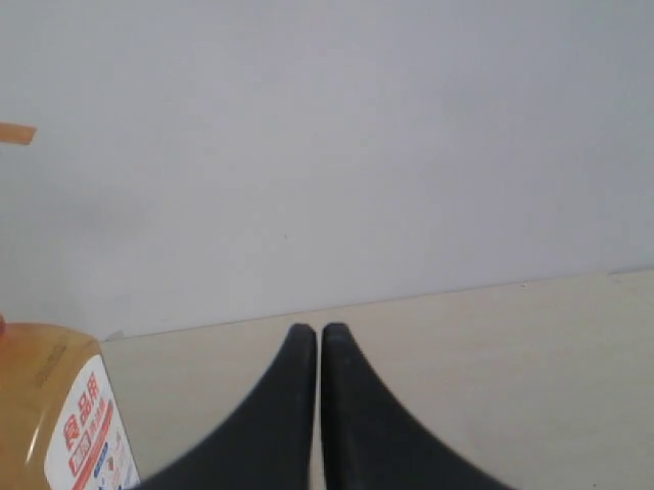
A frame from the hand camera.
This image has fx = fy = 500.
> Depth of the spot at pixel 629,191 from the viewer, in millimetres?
559 millimetres
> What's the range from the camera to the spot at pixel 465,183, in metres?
0.543 metres
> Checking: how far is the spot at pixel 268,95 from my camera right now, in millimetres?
493 millimetres
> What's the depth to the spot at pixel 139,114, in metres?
0.494 metres
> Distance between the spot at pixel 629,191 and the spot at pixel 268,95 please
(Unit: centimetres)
40.6 centimetres
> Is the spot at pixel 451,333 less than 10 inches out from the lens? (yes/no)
no
